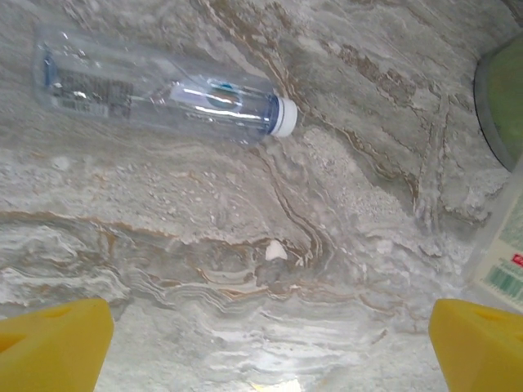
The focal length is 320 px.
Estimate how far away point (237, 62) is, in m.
0.295
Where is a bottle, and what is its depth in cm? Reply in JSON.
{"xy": [90, 75], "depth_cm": 18.8}
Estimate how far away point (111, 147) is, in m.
0.237
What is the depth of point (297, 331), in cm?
28.4
